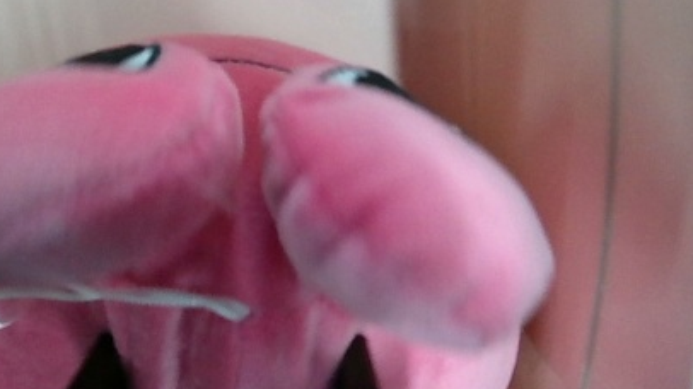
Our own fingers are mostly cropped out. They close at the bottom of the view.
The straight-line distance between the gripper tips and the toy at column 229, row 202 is 2.3 in.
